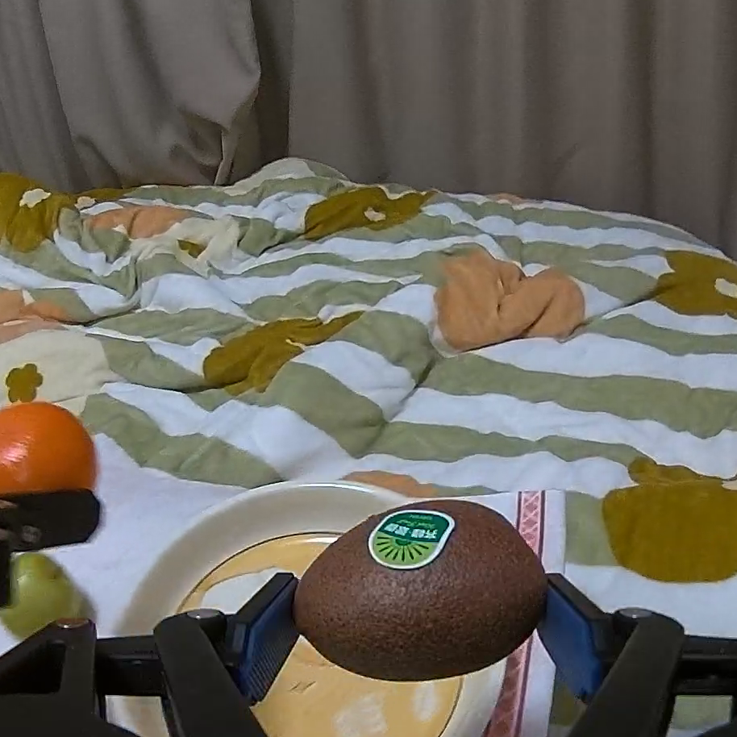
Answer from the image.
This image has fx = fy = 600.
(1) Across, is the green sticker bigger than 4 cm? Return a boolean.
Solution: False
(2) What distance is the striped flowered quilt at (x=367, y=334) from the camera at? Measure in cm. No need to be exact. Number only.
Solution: 76
